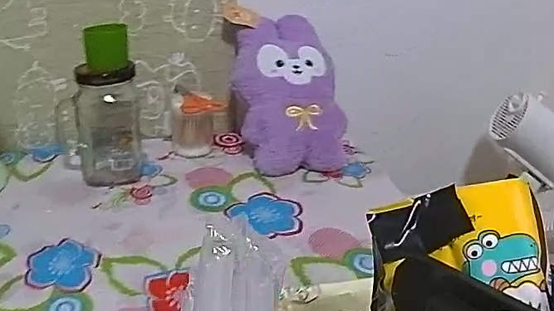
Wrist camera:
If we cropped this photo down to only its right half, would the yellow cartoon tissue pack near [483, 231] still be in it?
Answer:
Yes
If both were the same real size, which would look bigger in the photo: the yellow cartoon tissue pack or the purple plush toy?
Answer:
The yellow cartoon tissue pack
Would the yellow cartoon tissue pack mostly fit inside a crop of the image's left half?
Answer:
No
